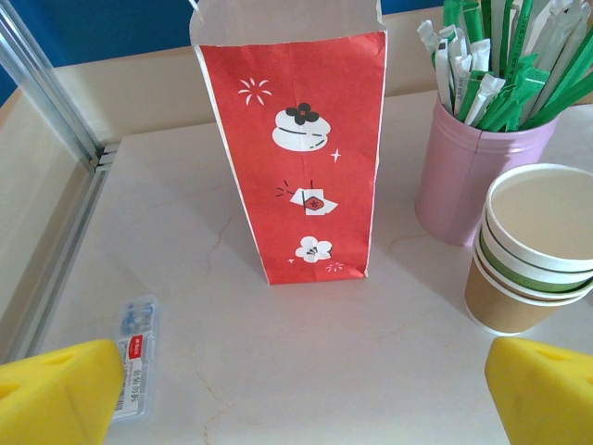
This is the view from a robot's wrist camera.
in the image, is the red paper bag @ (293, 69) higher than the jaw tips Yes.
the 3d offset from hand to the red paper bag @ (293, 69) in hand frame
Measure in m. Roughly 0.005 metres left, 0.060 metres up and 0.163 metres forward.
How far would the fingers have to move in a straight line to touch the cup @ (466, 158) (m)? Something like 0.287 metres.
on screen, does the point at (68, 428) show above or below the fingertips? In the image, the point at (68, 428) is below the fingertips.
